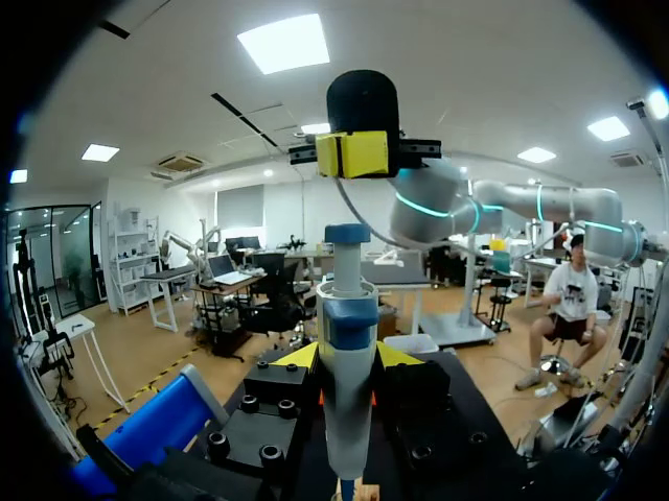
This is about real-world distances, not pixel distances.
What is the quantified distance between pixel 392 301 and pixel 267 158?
130.44 inches

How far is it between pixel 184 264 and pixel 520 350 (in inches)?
249.54

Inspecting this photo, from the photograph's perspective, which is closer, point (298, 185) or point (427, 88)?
point (427, 88)

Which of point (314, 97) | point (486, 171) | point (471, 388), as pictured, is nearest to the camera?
point (471, 388)

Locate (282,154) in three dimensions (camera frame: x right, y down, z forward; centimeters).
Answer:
(-112.3, -190.8, 355.0)

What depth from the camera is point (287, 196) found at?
506.8 centimetres

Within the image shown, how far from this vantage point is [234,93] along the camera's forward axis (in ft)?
4.928

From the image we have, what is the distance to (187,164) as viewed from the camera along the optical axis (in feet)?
9.687

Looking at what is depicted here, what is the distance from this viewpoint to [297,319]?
1818mm

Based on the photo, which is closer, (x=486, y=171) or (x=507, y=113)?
(x=507, y=113)

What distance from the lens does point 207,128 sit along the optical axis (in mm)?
2066

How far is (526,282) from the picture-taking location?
11.096 ft

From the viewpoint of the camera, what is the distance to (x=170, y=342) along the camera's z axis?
6.316ft

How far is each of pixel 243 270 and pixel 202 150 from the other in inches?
88.36

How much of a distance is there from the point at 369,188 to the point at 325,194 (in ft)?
3.449

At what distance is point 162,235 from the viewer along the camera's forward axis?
374.9cm

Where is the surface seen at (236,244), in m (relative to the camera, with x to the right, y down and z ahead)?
(-2.797, -0.422, 5.233)

